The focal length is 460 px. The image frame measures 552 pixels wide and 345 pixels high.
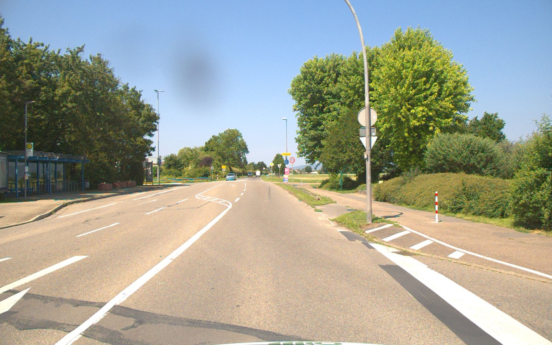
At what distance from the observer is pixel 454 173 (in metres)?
20.9

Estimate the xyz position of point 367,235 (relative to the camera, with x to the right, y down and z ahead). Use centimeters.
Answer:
(221, 160, 1177)

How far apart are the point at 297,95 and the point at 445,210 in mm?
35444

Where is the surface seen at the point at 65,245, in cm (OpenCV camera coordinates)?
(-467, 157, 1007)

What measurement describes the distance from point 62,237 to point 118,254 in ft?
12.3

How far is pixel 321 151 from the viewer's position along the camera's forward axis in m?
45.1

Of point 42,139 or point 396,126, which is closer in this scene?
point 42,139

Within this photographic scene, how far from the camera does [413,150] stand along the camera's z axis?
39295 millimetres

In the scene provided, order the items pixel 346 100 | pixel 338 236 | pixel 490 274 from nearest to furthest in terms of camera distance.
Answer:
1. pixel 490 274
2. pixel 338 236
3. pixel 346 100

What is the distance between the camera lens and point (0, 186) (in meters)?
23.9

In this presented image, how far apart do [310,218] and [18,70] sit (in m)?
25.2

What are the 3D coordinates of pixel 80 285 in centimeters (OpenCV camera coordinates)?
(-273, 150, 633)

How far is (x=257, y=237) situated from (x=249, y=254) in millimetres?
2564

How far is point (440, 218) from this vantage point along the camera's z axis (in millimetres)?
14939

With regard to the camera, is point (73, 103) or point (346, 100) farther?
point (346, 100)

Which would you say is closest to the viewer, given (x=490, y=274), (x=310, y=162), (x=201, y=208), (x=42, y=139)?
(x=490, y=274)

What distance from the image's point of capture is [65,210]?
68.7 ft

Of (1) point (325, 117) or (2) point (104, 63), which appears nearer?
(2) point (104, 63)

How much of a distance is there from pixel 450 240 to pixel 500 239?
1166 millimetres

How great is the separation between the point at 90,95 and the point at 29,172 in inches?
313

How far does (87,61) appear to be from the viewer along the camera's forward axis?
120 feet

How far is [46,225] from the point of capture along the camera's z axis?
47.9ft

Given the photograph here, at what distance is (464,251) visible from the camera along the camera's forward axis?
9224mm
